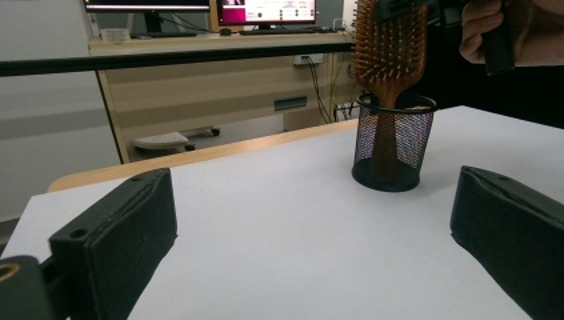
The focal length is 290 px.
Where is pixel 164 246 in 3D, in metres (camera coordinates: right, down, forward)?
(-0.034, 0.025, 0.083)

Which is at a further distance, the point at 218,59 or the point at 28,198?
the point at 28,198

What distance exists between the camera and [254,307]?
201 millimetres

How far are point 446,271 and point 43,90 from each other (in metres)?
1.384

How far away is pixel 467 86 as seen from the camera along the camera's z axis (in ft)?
3.713

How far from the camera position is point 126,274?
0.064 meters

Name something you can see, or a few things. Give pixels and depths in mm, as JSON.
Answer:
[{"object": "cup", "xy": [391, 143], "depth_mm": 315}]

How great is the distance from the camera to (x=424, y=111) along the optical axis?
29.8cm

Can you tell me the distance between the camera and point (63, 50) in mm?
1055

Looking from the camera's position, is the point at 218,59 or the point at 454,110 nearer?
the point at 454,110

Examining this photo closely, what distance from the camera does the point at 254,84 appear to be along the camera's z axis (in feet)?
4.991

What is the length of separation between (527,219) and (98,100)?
141.0 cm

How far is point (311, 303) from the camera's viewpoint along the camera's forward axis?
203 mm

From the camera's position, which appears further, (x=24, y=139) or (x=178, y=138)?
(x=178, y=138)

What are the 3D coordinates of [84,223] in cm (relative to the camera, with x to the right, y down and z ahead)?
(-4.0, 1.3, 5.9)

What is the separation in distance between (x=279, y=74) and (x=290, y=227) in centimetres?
139.0

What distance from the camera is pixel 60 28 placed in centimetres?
103.5

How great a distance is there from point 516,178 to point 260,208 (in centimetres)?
32.2
